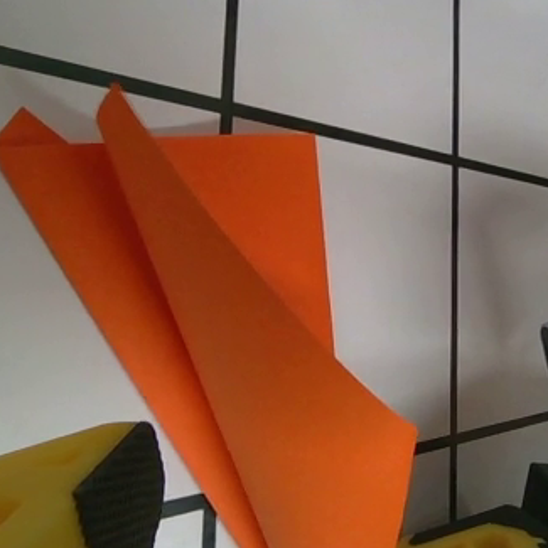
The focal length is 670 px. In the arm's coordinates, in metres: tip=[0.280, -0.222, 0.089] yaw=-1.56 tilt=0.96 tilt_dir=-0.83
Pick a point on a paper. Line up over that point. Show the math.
Paper: at (245, 309)
Going straight down, the gripper lands at: (105, 393)
Error right in the picture ≈ 0.014 m
Error up in the picture ≈ 0.019 m
Picture right, in the arm's axes = (cos(yaw), sin(yaw)) = (cos(-1.56), sin(-1.56)) = (0.011, -1.000)
Picture up, in the arm's axes = (-sin(yaw), cos(yaw)) = (1.000, 0.011)
Move = error right * picture right + error up * picture up = 0.014 * (0.011, -1.000) + 0.019 * (1.000, 0.011) = (0.019, -0.014) m
Target = tip + move = (0.280, -0.222) + (0.019, -0.014) = (0.299, -0.236) m
Distance to move = sqrt(0.019^2 + (-0.014)^2) = 0.024 m
Lined up before the move (within 0.02 m)? 0.024 >= 0.02, so no
